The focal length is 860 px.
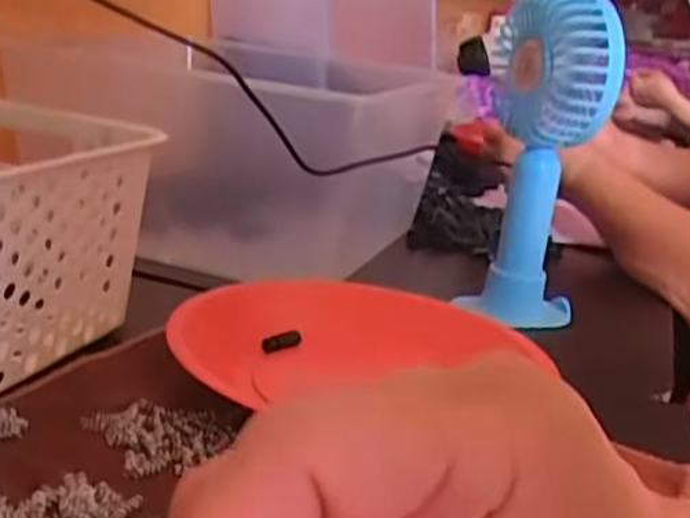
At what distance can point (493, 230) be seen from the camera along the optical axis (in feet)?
2.544

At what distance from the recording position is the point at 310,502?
0.438ft

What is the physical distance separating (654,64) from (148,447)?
6.179 ft

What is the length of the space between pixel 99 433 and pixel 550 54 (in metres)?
0.343

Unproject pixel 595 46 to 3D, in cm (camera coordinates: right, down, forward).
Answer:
(15.3, -13.0, 53.2)

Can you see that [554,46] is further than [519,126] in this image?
No

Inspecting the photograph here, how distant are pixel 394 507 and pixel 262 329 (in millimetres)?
358

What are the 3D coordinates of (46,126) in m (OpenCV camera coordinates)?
(-0.190, -0.084, 0.541)

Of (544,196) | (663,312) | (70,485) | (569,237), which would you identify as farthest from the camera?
(569,237)

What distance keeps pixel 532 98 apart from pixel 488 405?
0.451m

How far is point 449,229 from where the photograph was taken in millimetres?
796

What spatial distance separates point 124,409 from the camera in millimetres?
400

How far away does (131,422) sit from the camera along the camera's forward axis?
38.3 centimetres

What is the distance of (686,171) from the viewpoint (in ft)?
3.601

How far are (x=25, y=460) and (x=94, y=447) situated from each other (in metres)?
0.028

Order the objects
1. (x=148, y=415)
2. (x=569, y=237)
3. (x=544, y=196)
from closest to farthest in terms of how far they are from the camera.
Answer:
(x=148, y=415) → (x=544, y=196) → (x=569, y=237)

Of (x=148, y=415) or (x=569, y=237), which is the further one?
(x=569, y=237)

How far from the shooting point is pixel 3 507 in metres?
0.314

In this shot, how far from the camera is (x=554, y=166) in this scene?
0.576m

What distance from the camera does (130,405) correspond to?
1.330 ft

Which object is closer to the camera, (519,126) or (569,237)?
(519,126)

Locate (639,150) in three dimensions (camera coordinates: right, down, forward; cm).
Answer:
(34.9, -12.8, 103.2)

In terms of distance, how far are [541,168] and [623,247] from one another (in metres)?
0.189
